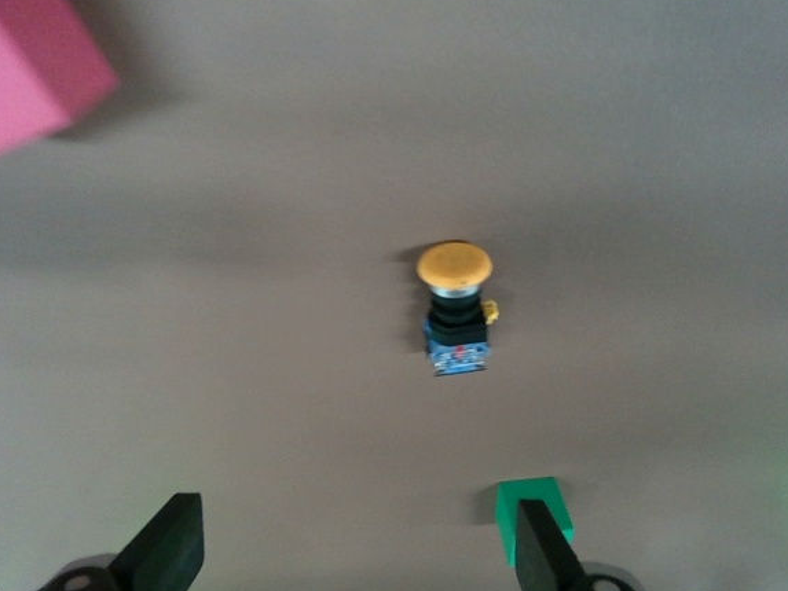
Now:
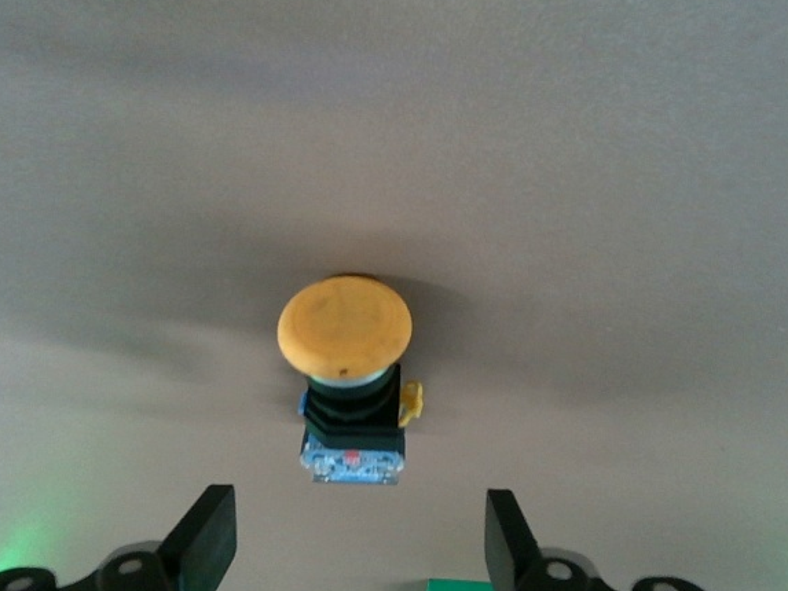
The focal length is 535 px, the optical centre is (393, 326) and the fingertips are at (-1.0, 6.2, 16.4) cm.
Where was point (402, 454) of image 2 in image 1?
[489, 342]
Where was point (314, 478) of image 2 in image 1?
[435, 373]
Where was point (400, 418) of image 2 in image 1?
[486, 319]
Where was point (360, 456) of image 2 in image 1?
[464, 349]
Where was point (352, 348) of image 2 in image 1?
[464, 272]
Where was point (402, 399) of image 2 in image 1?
[484, 310]
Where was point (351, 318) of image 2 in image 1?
[458, 259]
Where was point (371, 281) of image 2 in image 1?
[465, 243]
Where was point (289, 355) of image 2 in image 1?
[431, 280]
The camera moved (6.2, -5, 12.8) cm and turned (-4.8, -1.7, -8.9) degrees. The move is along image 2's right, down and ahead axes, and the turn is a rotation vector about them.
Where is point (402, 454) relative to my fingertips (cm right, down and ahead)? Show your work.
In image 1: (489, 342)
Lens distortion: small
With the camera's turn undone = (489, 342) rotated by (4.8, 1.7, 8.9) degrees = (505, 313)
Shift in y = 313 - 454 = -141 px
Pixels from centre = 313 - 326 = -13 px
Depth = (focal length * move down - pixels from centre * move ahead) / shift = (535 * (-5) - (-13) * 12.8) / (-141) = (-2675 - (-166.4)) / (-141) = -2508.6 / (-141) = 17.8 cm
Right of the camera = (x - centre x) * depth / focal length = (402 - 393) * 17.8 / 535 = 0.3 cm
Down from the camera = (y - centre y) * depth / focal length = (454 - 326) * 17.8 / 535 = 4.3 cm
Offset = (right, down, depth) - fingertips = (0.3, 4.3, 17.8) - (-1.0, 6.2, 16.4) = (1.3, -1.9, 1.4) cm
Between the fingers? no
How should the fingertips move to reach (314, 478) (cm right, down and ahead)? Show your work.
In image 1: (435, 373)
Lens distortion: small
With the camera's turn undone = (435, 373) rotated by (4.8, 1.7, 8.9) degrees = (446, 335)
Shift in y = 335 - 478 = -143 px
Pixels from centre = 335 - 326 = 9 px
Depth = (focal length * move down - pixels from centre * move ahead) / shift = (535 * (-5) - 9 * 12.8) / (-143) = (-2675 - 115.2) / (-143) = -2790.2 / (-143) = 19.5 cm
Right of the camera = (x - centre x) * depth / focal length = (314 - 393) * 19.5 / 535 = -2.9 cm
Down from the camera = (y - centre y) * depth / focal length = (478 - 326) * 19.5 / 535 = 5.5 cm
Offset = (right, down, depth) - fingertips = (-2.9, 5.5, 19.5) - (-1.0, 6.2, 16.4) = (-1.9, -0.7, 3.1) cm
Between the fingers? no
